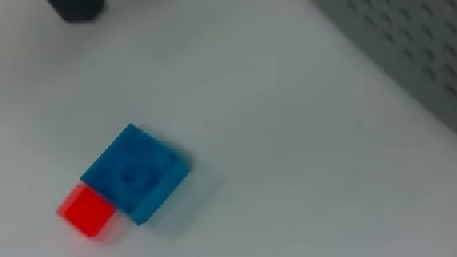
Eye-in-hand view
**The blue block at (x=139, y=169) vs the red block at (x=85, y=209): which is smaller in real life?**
The red block

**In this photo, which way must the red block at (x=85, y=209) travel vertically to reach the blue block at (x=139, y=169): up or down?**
Up

